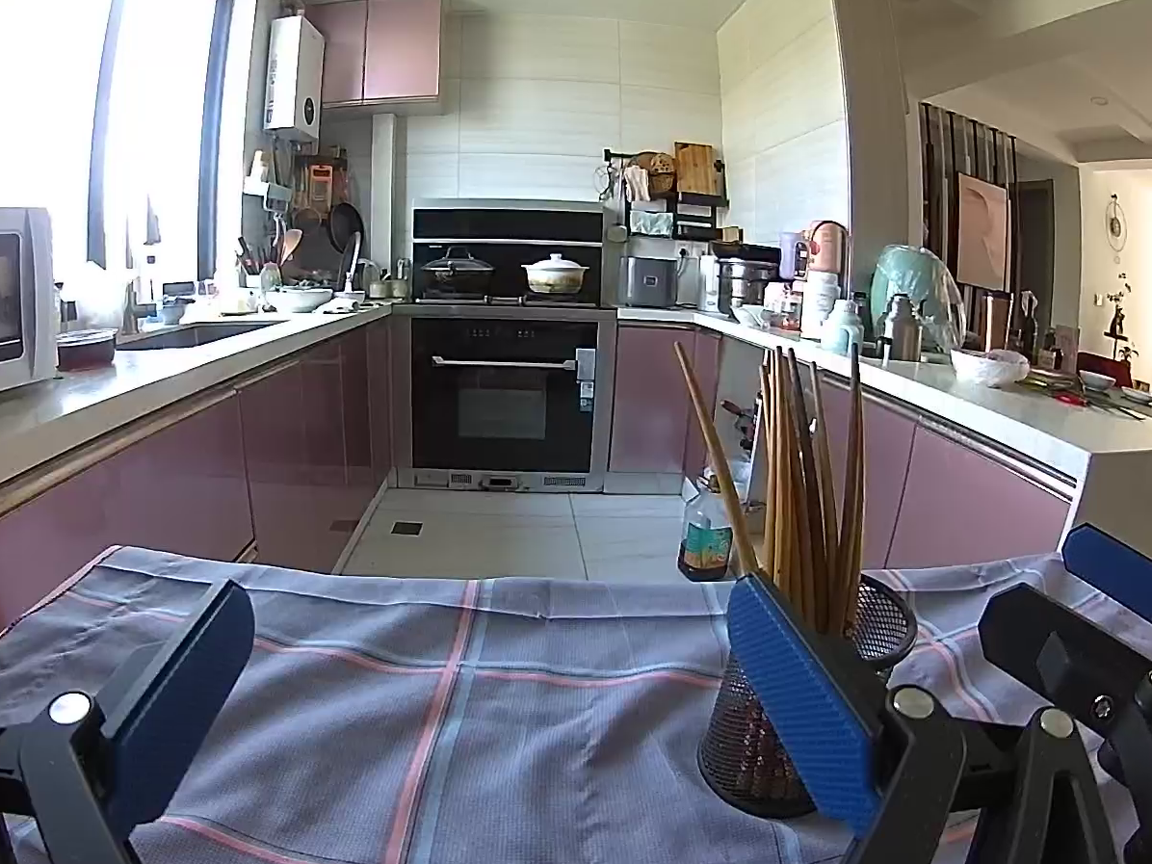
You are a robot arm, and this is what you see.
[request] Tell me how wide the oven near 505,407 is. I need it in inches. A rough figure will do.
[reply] 34 inches.
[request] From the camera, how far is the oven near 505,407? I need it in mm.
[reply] 2452 millimeters.
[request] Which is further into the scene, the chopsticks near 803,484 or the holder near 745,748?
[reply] The chopsticks.
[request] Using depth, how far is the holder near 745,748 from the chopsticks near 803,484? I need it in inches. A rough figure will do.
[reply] 5 inches.
